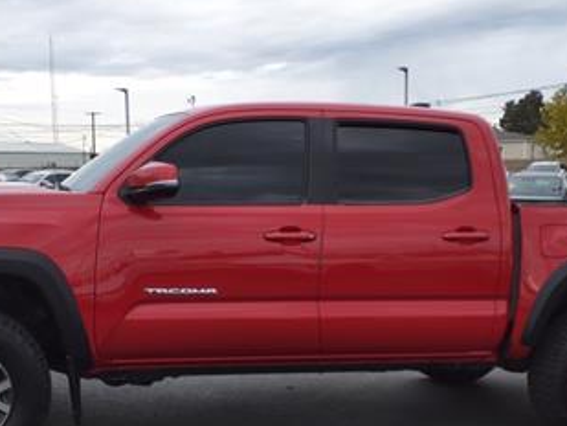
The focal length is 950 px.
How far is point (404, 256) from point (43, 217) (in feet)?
6.20

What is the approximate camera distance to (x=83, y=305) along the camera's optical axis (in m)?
4.67

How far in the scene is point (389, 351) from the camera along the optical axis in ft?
16.8

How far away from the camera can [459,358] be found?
527cm

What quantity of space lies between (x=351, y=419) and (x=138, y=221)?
82.4 inches

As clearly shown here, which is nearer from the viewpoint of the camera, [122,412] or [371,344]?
[371,344]

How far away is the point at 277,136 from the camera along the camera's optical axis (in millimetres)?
5131

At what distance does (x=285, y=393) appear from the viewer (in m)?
6.60

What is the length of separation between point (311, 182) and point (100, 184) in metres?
1.11

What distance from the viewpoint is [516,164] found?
214ft

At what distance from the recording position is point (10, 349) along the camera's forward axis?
4596mm

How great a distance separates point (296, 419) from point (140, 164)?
204cm

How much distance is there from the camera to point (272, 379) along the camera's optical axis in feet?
23.3

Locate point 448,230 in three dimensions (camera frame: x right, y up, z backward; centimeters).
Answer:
(89, -10, -514)

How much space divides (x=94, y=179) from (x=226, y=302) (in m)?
1.00

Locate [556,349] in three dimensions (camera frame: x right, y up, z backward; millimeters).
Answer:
(1526, -767, -5321)

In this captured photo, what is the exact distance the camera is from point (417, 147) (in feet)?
17.6

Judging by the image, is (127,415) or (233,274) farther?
(127,415)

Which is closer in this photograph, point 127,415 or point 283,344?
point 283,344

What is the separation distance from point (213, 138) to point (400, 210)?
1.07 meters

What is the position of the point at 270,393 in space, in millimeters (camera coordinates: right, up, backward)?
(-91, -1273, -6598)
